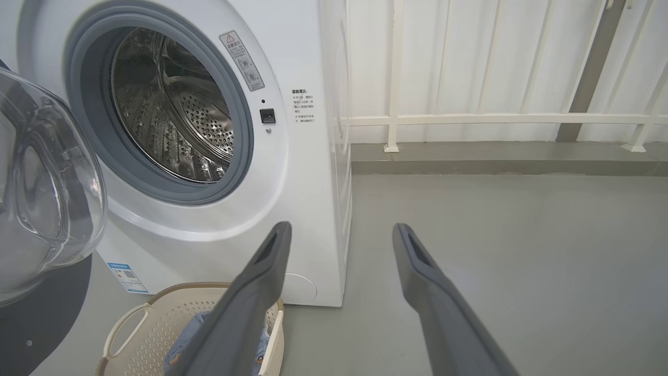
### closer one? the white railing at (496, 119) / the basket at (157, 318)
Options: the basket | the white railing
the basket

### Identify whichever of point (562, 232) and point (400, 62) lies farther from the camera.
Options: point (562, 232) | point (400, 62)
point (400, 62)

### Which of point (437, 145) and point (517, 160) is at the front, depth-wise?
Options: point (437, 145) | point (517, 160)
point (517, 160)

